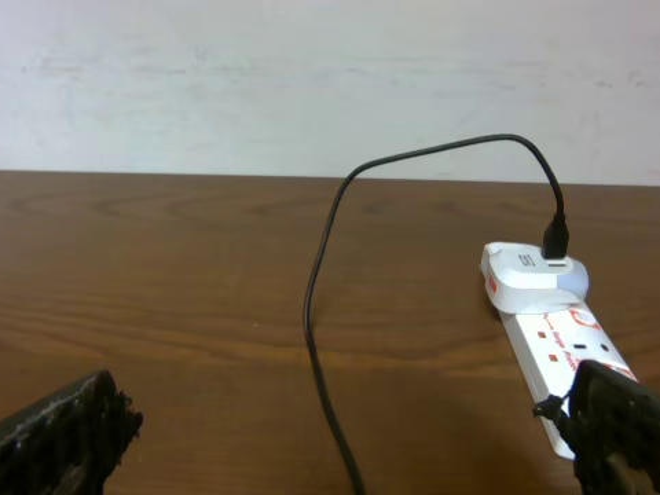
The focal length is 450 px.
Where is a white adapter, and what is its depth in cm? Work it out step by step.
Position in the image: (536, 286)
Opposite edges: (508, 334), (582, 302)
Span in the image = sqrt((582 - 508)^2 + (334 - 302)^2) = 81 px
True span: about 6.1 cm
Depth = focal length * true span / span in the image = 450 * 6.1 / 81 = 33.9 cm
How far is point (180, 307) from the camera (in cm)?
38.7
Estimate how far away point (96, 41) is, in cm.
55.8
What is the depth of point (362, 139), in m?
0.60
